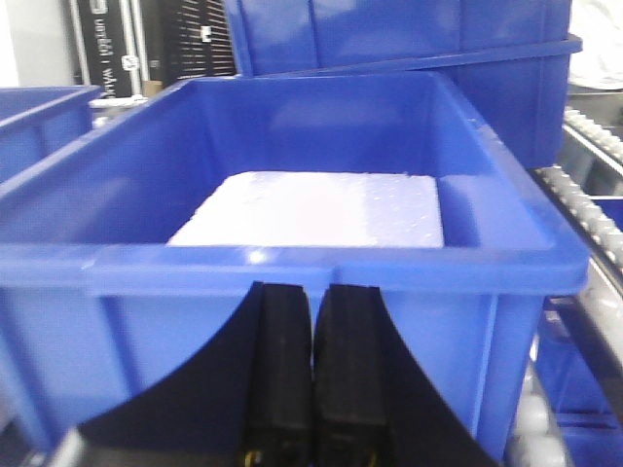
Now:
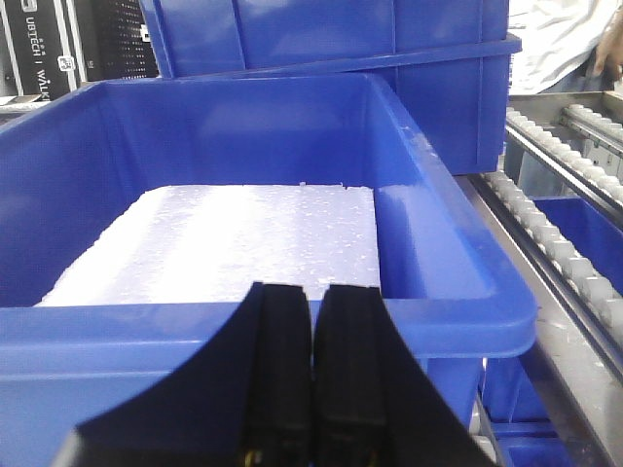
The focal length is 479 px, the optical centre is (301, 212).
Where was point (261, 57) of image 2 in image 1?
[331, 57]
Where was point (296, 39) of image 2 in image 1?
[365, 40]
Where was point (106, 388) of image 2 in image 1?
hidden
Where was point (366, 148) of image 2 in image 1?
[428, 141]
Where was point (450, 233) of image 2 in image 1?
[518, 203]
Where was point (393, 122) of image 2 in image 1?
[460, 115]
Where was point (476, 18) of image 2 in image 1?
[538, 20]
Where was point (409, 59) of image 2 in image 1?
[471, 58]
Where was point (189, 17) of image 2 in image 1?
[268, 21]
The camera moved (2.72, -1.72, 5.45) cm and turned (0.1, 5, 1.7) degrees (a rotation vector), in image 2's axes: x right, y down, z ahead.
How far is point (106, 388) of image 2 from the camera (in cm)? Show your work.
Same point in image 1: hidden, so can't triangulate
Estimated depth ~ 16.7 cm
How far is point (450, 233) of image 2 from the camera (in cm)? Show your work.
Same point in image 1: (518, 203)
Lens distortion: small
Corrected for the turn = (518, 203) rotated by (-0.1, -5, -1.7) degrees = (469, 199)
Shift in y = 199 - 233 = -34 px
Pixels from centre = 199 - 212 = -13 px
Depth = (focal length * move down - pixels from centre * move ahead) / shift = (479 * (-1.72) - (-13) * 5.45) / (-34) = (-823.88 - (-70.85)) / (-34) = -753.03 / (-34) = 22.1 cm
